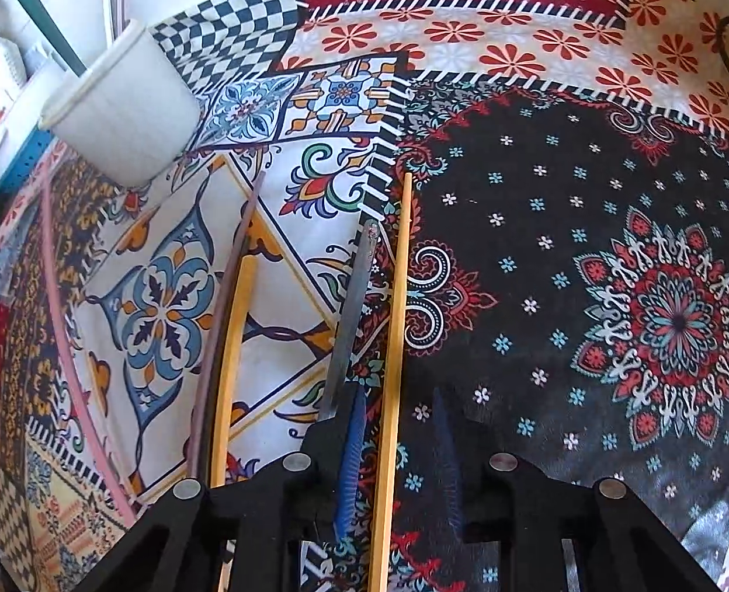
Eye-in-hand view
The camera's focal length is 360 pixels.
**Question:** Distance from camera to the point at 513,391: does it exceed 50 mm?
**Answer:** Yes.

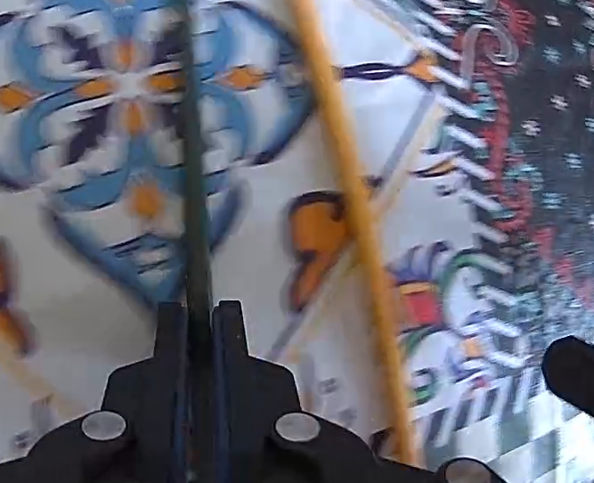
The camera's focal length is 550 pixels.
**Question:** Distance from camera to the point at 201,438: does it exceed 50 mm?
**Answer:** Yes.

